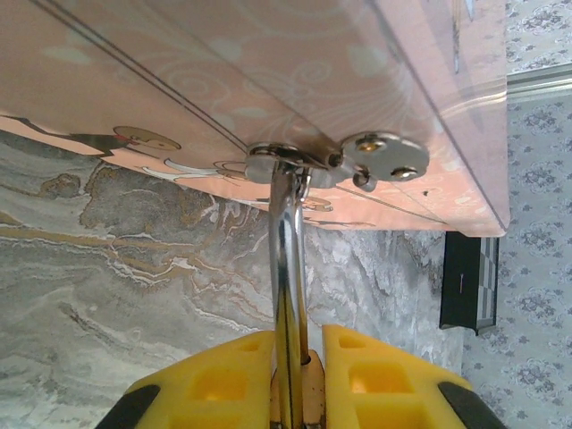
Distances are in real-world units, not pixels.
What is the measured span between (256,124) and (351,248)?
17.9cm

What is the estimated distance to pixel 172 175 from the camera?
10.8cm

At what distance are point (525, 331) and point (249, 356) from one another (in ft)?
2.206

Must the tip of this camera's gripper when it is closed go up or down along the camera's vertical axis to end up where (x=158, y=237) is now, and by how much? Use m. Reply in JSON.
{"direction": "up", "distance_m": 0.028}

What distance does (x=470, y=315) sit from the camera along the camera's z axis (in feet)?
1.332

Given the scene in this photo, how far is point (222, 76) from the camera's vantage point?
4.9 cm

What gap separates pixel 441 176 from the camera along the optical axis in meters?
0.086

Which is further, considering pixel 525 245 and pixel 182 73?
pixel 525 245

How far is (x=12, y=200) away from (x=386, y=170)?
8.8cm

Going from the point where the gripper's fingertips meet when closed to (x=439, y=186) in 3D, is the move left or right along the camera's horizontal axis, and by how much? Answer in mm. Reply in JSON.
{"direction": "right", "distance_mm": 39}

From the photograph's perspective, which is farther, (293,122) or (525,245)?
(525,245)

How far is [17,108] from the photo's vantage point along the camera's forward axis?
0.225 feet

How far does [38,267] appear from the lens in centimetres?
8.9

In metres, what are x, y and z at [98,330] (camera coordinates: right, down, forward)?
(-0.056, 0.034, 0.101)

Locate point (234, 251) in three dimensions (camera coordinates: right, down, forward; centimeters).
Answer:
(-2.3, 1.5, 14.5)

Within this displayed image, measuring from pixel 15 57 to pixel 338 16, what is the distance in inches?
1.83

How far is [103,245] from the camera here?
10.2 cm

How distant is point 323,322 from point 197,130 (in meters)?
0.160

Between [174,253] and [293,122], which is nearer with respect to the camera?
[293,122]

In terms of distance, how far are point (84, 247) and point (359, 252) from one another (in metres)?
0.180

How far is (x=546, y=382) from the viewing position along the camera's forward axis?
1.809 ft

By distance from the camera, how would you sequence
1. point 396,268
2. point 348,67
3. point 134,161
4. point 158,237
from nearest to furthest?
point 348,67, point 134,161, point 158,237, point 396,268

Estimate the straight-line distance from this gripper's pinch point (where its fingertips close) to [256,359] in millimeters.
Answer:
23

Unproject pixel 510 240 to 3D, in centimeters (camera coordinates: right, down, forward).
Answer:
(40.2, 4.7, 63.3)

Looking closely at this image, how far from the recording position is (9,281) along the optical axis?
0.084 meters

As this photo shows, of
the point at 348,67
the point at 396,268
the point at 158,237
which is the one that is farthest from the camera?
the point at 396,268

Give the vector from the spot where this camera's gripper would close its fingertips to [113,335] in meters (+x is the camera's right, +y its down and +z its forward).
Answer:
(-0.055, 0.001, 0.012)
